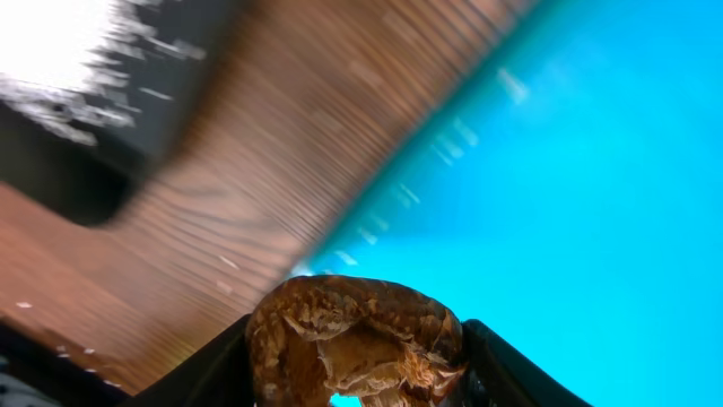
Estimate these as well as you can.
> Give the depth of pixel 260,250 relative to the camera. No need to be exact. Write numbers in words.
Twenty-two centimetres
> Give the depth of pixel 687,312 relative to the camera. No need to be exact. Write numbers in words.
Twenty-one centimetres
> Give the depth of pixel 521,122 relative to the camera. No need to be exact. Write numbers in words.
Seventeen centimetres
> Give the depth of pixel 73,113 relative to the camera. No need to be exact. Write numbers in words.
Nineteen centimetres
